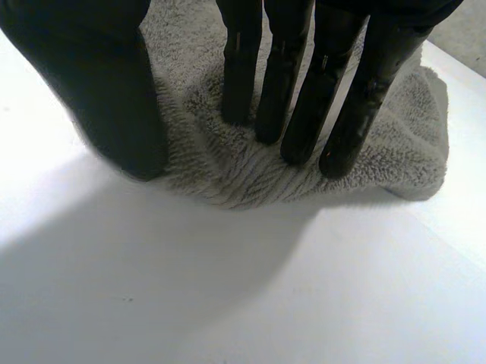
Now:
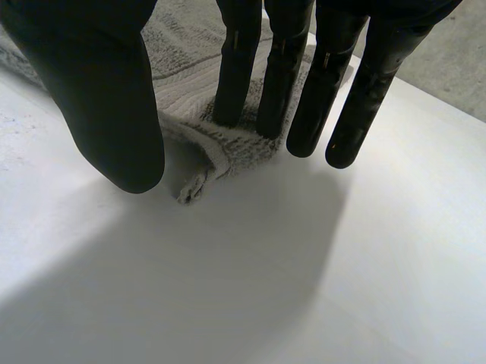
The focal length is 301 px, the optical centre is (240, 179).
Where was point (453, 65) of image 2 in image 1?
out of view
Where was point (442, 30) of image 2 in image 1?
out of view
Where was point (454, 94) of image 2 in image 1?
out of view
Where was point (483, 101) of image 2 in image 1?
out of view
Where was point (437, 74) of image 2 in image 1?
out of view
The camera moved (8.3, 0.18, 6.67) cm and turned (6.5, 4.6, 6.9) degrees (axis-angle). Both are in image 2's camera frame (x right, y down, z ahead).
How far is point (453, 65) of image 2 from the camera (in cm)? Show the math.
In image 1: out of view, so can't triangulate
Estimated depth ≈ 49.4 cm
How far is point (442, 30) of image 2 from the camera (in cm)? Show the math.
In image 1: out of view, so can't triangulate
Estimated depth ≈ 48.1 cm
